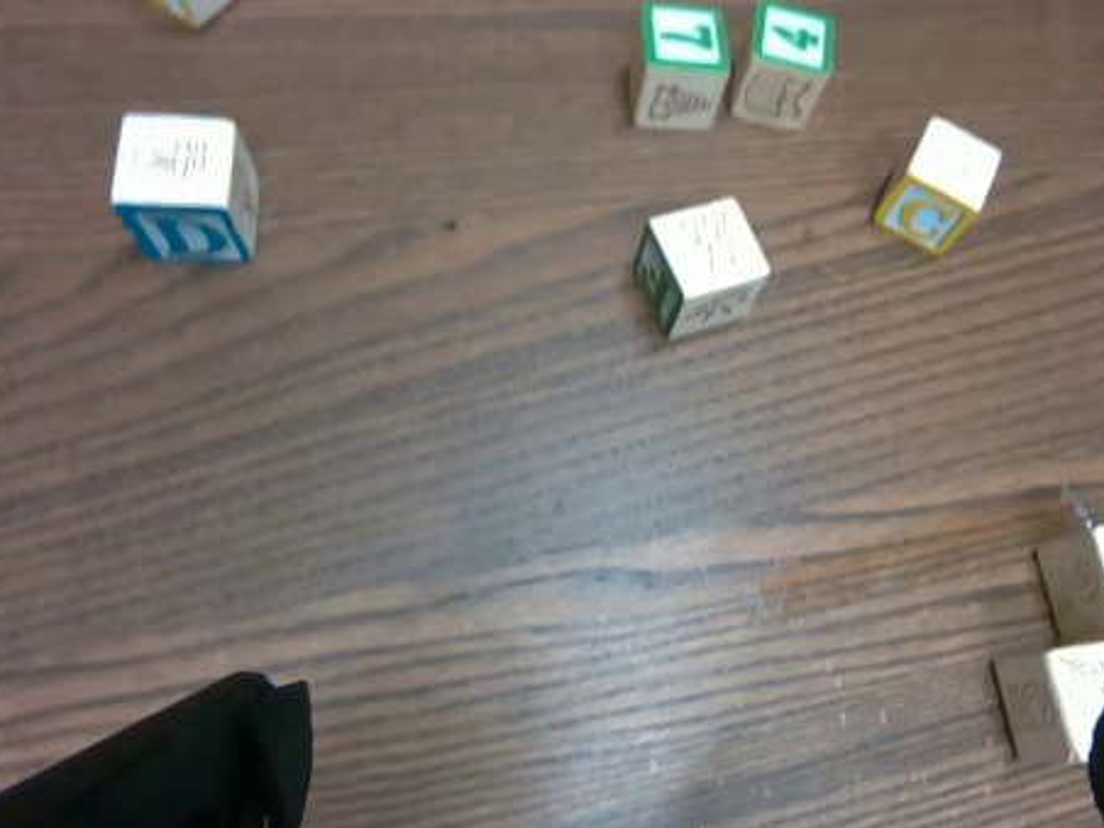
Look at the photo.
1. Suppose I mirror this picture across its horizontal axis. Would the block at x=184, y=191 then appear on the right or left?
Left.
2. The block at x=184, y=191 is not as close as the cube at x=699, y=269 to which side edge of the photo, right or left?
Right.
